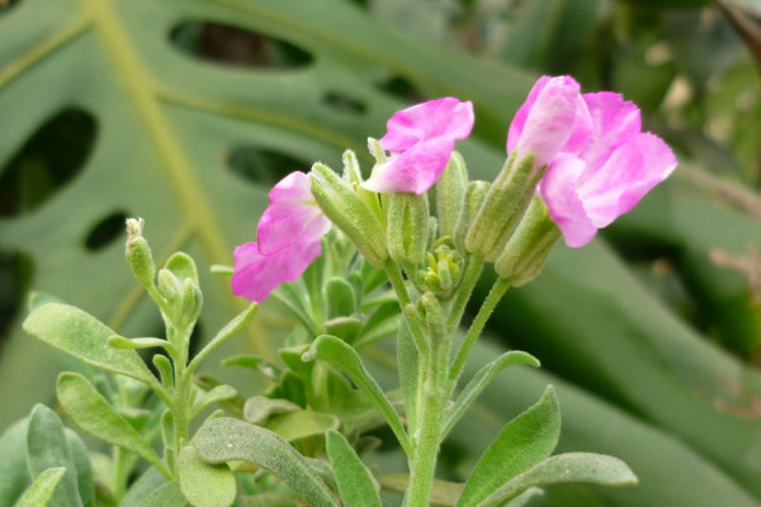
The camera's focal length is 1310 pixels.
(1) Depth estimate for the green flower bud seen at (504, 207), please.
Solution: 19.6 centimeters from the camera.
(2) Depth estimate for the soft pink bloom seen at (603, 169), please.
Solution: 20.4 centimeters from the camera.
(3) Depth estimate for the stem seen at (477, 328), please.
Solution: 19.8 centimeters from the camera.
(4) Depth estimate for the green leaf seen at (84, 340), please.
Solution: 19.9 centimeters from the camera.
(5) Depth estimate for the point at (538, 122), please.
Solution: 19.1 centimeters from the camera.
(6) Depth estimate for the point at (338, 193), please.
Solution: 19.9 centimeters from the camera.
